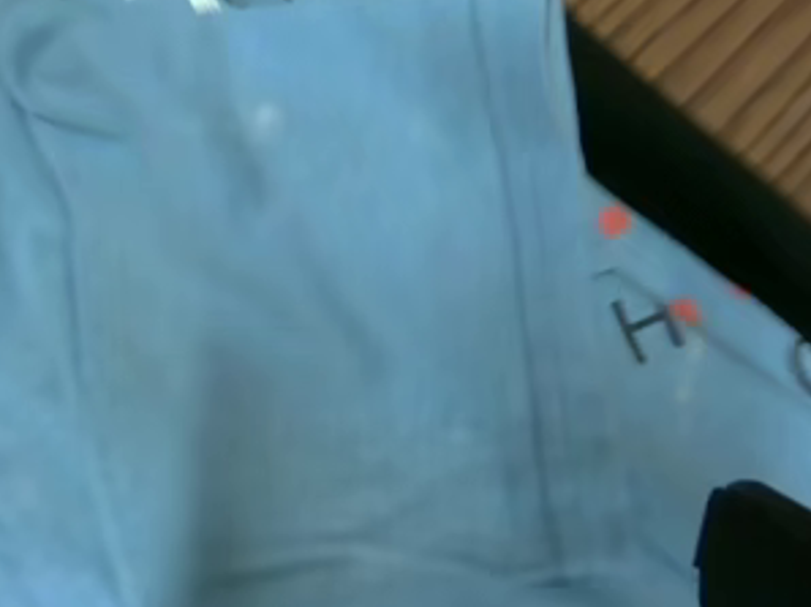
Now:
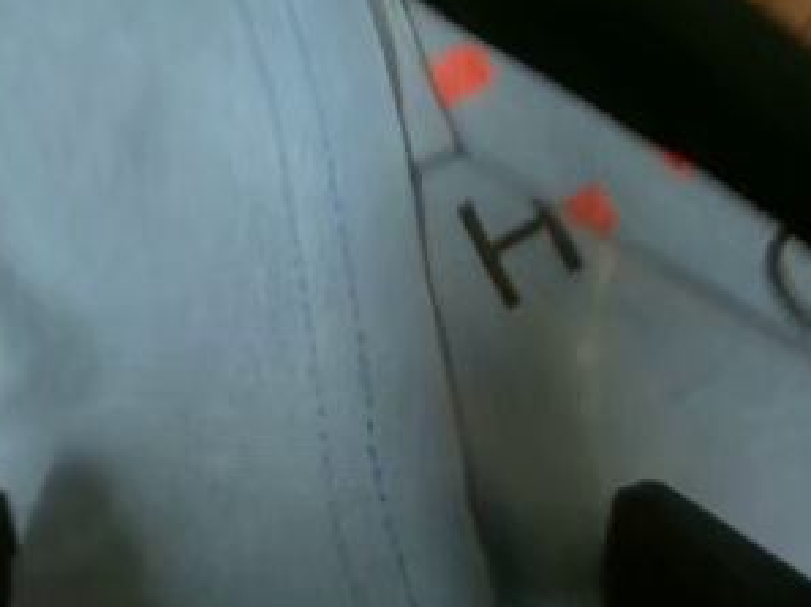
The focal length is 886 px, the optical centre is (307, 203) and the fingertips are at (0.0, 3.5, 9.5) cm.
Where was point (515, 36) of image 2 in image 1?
[648, 205]
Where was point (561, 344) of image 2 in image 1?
[669, 388]
